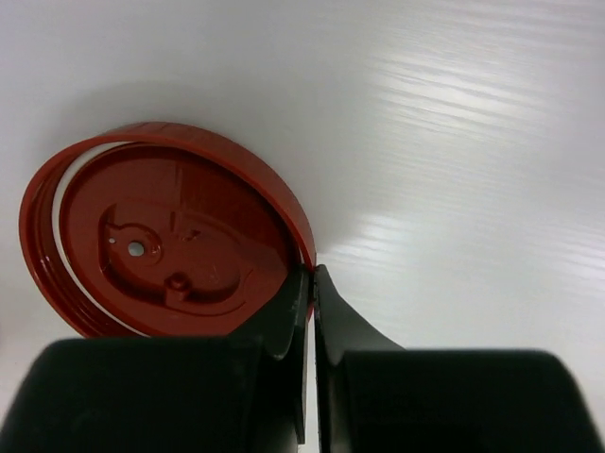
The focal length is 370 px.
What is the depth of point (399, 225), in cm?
14.8
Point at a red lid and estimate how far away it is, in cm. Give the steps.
Pixel: (161, 230)
Endpoints: (20, 230), (309, 227)
Apparent span = sqrt((309 - 20)^2 + (230 - 227)^2) = 289 px
Actual span: about 11.3 cm
Depth = focal length * actual span / apparent span = 370 * 11.3 / 289 = 14.5 cm
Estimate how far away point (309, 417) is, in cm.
11.4
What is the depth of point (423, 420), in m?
0.030
